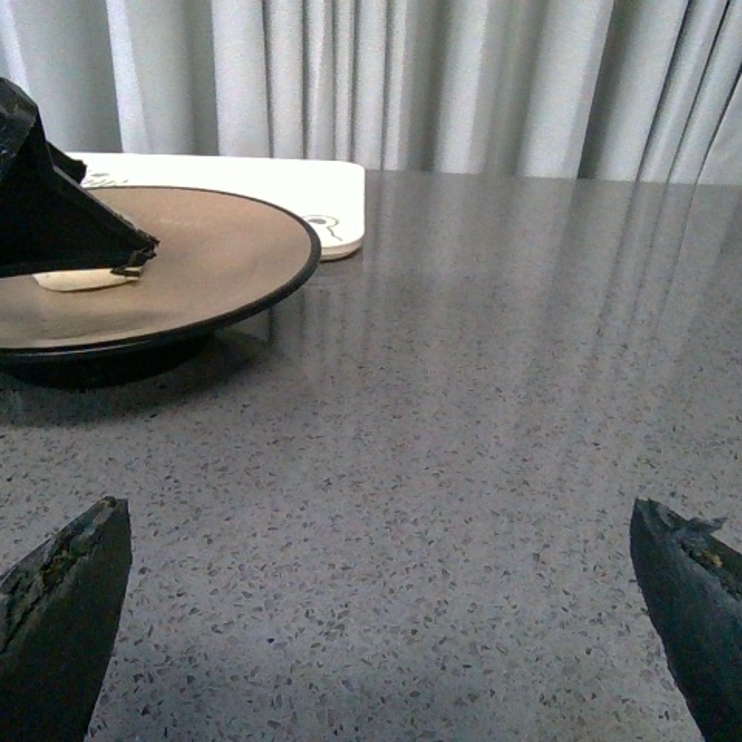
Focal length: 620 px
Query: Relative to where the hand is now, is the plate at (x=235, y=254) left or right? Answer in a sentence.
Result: The lateral correction needed for the plate at (x=235, y=254) is to the left.
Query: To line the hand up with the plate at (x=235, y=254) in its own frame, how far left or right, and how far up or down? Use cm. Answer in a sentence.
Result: The sideways and vertical offset from the gripper's axis to the plate at (x=235, y=254) is 5.3 centimetres left and 3.8 centimetres down.
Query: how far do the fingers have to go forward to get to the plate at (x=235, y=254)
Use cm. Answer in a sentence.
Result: In the gripper's forward direction, the gap from the tips to the plate at (x=235, y=254) measures 24.4 centimetres.
